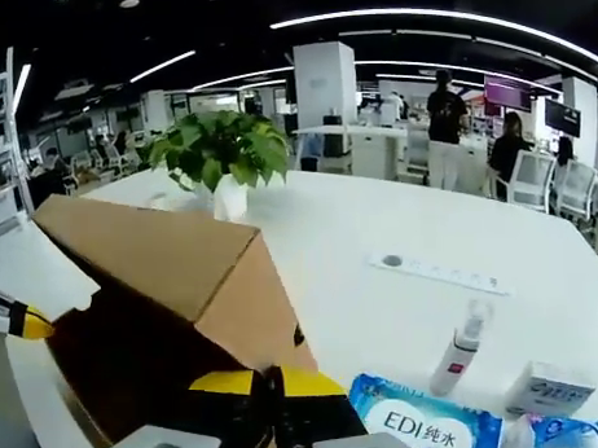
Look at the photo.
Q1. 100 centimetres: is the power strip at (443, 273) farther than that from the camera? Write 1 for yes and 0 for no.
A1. 0

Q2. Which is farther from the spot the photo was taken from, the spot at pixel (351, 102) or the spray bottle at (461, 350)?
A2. the spot at pixel (351, 102)

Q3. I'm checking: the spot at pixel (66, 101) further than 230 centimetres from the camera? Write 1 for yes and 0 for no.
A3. 1

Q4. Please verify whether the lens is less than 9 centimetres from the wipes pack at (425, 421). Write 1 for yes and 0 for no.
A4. 0

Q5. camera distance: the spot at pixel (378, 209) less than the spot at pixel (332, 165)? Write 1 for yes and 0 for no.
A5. 1

